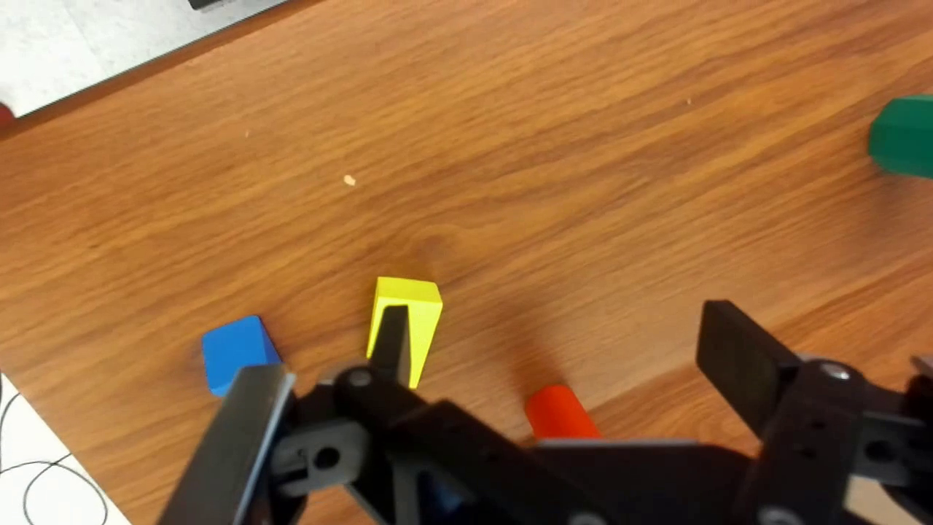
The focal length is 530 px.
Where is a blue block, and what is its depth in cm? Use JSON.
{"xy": [237, 347], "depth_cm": 24.7}
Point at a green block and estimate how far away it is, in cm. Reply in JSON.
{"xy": [902, 126], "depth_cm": 26.1}
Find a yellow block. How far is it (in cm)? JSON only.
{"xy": [410, 292], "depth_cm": 24.9}
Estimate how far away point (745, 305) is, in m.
0.30
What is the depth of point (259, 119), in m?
0.23
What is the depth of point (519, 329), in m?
0.28
